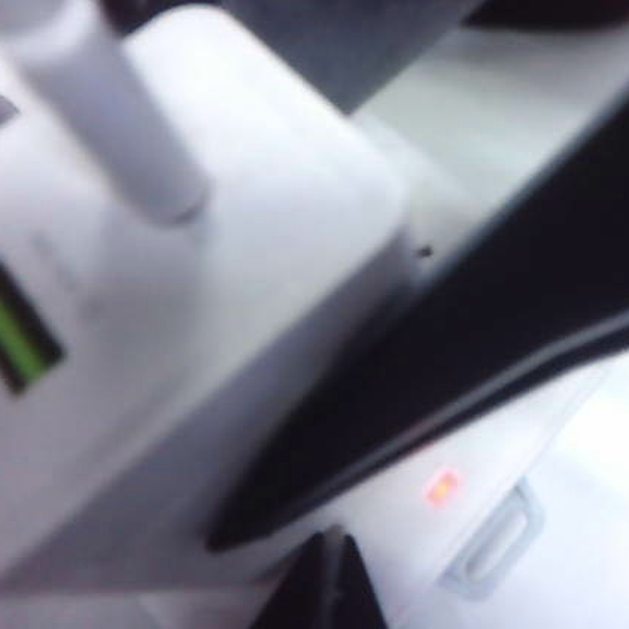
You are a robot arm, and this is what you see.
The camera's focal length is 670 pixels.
Q: How much more must the gripper move forward for its fingers to be level with the red light at (441, 486)? Give it in centimeters.
A: 2.7
Q: How far away from the fingertips is the charger at (134, 333)? Give it in centimeters.
A: 5.4
Q: I need to line up with the red light at (441, 486). How far sideways? Give it in centimeters. Use signs: + is right.
A: 1.7
Q: Measure how far the socket at (497, 543) is from the gripper's fingertips. Give it in centimeters.
A: 5.1
